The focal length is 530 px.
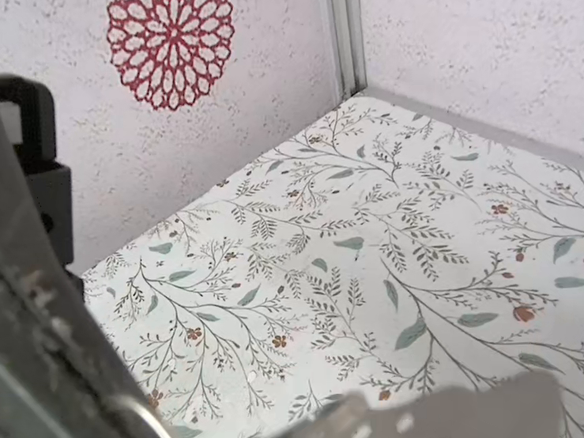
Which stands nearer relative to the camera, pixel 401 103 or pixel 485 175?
pixel 485 175

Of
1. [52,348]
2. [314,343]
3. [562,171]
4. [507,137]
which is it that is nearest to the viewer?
[52,348]

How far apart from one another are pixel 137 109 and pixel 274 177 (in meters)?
0.19

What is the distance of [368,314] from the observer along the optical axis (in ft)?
1.60

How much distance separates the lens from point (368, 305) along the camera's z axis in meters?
0.49

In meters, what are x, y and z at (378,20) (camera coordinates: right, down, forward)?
(0.106, -0.238, 0.766)

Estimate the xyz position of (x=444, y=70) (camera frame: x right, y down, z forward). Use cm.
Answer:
(18.0, -16.3, 71.6)

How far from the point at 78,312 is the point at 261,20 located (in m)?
0.72

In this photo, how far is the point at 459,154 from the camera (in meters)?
0.64

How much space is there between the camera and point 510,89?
0.66 metres

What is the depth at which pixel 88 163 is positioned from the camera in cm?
66.1

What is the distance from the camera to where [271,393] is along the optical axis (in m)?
0.44

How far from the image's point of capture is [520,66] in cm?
63.2

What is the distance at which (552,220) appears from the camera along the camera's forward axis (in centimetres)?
52.8

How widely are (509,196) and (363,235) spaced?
143 mm

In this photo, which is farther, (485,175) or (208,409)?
(485,175)

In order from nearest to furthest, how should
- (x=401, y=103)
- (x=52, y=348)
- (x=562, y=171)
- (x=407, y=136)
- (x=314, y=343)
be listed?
(x=52, y=348), (x=314, y=343), (x=562, y=171), (x=407, y=136), (x=401, y=103)

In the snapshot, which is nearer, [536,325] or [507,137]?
[536,325]

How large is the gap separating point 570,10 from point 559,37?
26mm

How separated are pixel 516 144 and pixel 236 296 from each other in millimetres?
341

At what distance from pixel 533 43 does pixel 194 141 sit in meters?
0.40

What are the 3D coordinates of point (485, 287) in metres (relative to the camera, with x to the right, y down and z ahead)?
(0.164, 0.060, 0.485)

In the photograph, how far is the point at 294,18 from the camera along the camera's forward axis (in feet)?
2.53
